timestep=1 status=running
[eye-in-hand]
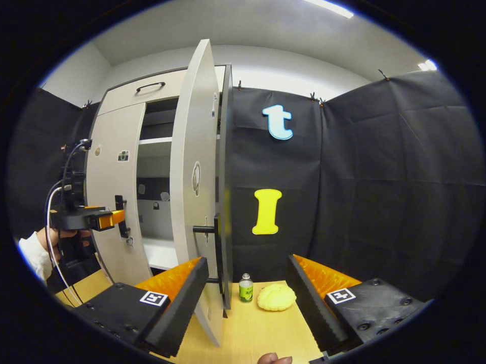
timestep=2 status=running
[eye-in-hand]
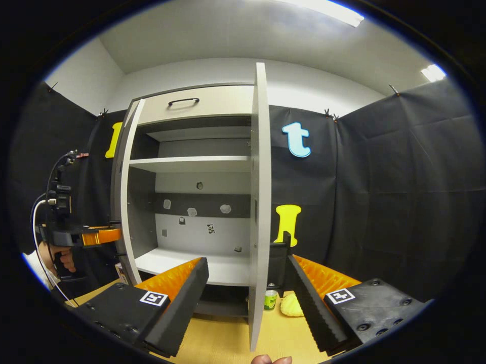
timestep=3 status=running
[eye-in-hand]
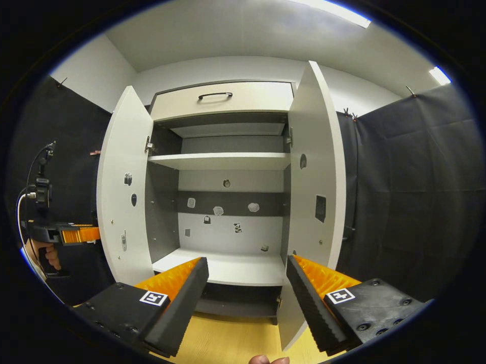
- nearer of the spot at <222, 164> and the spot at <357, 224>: spot at <222, 164>
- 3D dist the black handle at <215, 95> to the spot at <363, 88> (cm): 165.6
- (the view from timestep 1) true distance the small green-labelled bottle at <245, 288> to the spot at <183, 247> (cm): 60.6
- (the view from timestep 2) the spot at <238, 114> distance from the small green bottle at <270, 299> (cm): 87.4
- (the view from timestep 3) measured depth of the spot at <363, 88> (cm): 104.6
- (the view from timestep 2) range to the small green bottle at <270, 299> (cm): 55.6
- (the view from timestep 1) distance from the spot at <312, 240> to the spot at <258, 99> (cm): 115.3
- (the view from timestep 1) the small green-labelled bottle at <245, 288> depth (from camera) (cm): 56.6
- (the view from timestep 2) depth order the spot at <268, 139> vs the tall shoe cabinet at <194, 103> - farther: tall shoe cabinet at <194, 103>
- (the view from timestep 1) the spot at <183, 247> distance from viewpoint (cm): 16.0
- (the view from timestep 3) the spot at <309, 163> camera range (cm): 28.2
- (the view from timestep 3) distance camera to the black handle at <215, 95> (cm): 47.1
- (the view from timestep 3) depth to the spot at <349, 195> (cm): 94.7
